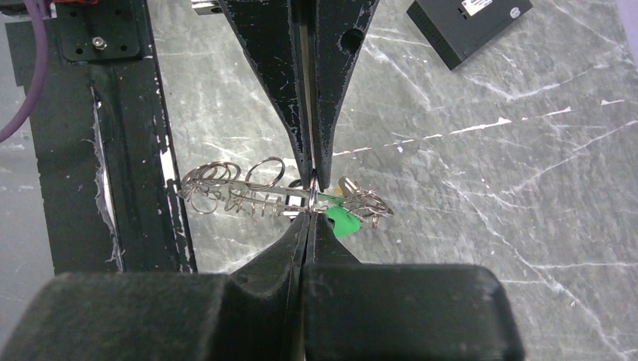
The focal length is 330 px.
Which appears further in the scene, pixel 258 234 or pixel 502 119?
pixel 502 119

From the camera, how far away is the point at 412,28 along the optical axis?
432 mm

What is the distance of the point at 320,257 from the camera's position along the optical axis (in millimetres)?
90

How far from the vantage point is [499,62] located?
45.9 centimetres

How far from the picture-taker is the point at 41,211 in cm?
30.2

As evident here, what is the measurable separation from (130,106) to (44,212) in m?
0.13

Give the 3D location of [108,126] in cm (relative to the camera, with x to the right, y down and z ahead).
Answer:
(-21.8, -5.3, 32.7)

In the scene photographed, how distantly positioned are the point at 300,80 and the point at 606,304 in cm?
55.5

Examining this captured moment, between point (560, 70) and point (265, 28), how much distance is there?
1.801 feet

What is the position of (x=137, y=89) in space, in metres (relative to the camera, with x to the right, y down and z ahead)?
(-0.196, -0.093, 0.339)

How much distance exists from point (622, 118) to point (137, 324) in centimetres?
68.0

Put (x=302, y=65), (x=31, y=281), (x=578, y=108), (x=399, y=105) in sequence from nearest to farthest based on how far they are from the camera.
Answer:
(x=302, y=65) → (x=31, y=281) → (x=399, y=105) → (x=578, y=108)

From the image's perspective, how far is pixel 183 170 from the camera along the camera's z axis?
13.42 inches

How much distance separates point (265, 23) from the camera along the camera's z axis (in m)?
0.10

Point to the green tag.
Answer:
(344, 222)

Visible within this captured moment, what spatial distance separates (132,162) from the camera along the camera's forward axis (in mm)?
328

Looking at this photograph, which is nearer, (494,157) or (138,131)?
(138,131)

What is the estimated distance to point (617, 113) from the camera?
1.638ft
